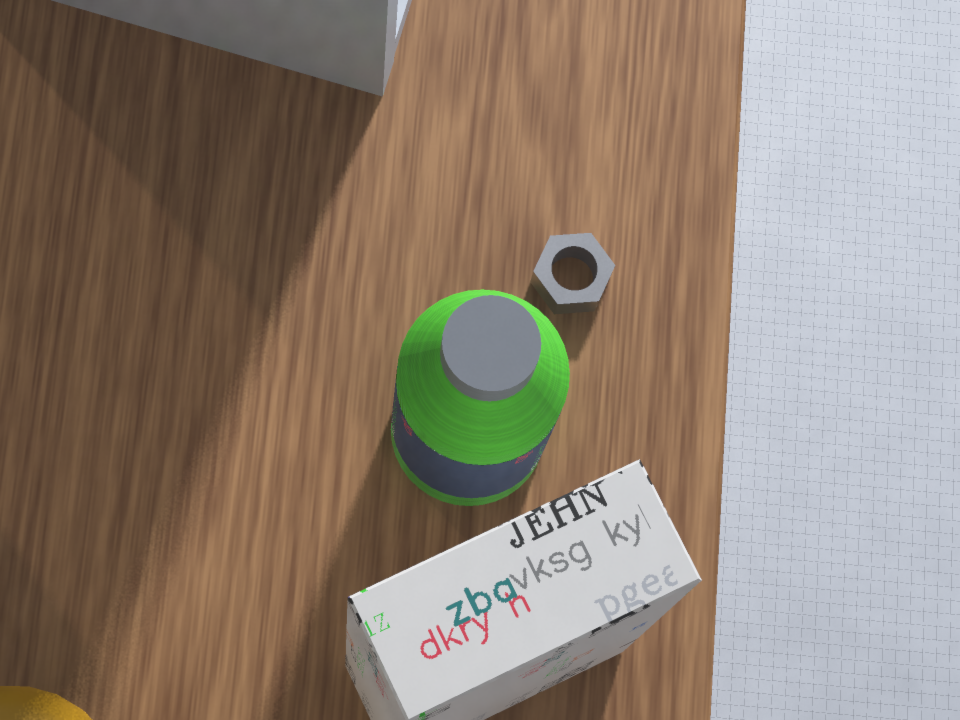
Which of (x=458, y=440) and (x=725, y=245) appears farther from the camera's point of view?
(x=725, y=245)

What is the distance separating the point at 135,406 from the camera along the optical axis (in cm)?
74.5

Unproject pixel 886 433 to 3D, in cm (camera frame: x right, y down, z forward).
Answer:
(31.7, 5.7, 164.4)

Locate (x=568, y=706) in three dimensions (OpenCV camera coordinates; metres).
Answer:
(0.031, 0.120, 0.728)

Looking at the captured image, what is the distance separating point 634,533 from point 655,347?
196mm

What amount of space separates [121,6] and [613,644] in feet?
0.97

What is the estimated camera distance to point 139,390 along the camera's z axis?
746 millimetres

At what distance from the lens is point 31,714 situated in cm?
66.0

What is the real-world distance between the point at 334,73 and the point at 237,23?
0.04 m

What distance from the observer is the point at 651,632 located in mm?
737

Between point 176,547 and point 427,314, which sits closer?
point 427,314

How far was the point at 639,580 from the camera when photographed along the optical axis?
57.2 cm

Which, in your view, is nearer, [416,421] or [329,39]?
[416,421]

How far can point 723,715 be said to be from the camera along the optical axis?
1.58 m

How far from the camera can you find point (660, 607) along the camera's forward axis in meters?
0.60

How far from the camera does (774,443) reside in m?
1.64

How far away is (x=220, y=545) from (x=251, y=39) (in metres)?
0.18
